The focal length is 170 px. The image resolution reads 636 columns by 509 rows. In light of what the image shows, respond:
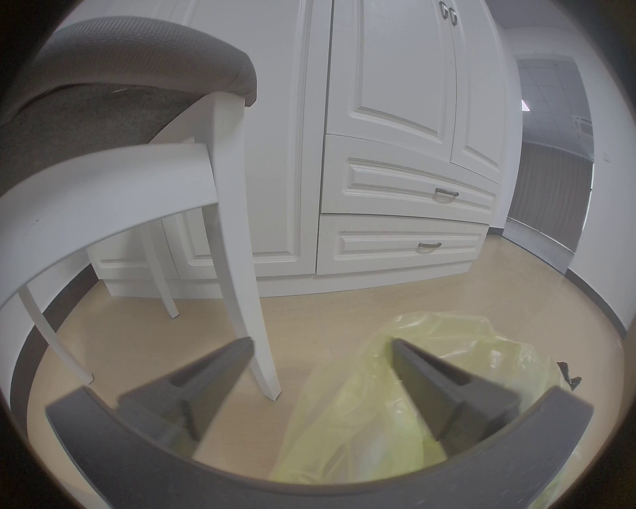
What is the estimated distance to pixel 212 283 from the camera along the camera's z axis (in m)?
0.456

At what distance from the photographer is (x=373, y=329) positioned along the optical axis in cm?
42.8

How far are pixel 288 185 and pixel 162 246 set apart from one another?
372 mm

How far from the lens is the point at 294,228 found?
0.421m

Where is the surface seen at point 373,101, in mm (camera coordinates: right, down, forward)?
(128, -353, 303)

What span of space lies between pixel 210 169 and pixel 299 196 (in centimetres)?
31.1

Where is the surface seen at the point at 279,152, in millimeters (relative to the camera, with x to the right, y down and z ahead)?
(-81, -218, 329)

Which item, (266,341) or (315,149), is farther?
(315,149)

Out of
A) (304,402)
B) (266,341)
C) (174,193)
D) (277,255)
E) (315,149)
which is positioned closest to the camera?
(174,193)

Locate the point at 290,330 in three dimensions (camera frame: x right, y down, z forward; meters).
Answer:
(-0.071, 0.194, 0.416)

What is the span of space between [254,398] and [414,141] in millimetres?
687

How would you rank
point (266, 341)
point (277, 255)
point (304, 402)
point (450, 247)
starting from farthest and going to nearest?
point (450, 247) > point (277, 255) > point (304, 402) > point (266, 341)

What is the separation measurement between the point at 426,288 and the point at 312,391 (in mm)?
549

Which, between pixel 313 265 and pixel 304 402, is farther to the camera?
pixel 313 265

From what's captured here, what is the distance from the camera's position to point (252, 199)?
0.367m

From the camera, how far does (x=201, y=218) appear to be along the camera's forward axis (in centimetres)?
36.0

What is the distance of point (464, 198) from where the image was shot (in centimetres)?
46.6

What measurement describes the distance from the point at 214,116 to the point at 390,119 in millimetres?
427

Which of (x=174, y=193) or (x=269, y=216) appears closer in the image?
(x=174, y=193)

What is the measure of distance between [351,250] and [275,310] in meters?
0.277

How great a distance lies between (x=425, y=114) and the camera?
1.080 ft

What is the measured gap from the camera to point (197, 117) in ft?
0.234

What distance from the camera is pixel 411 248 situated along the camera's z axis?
20.70 inches
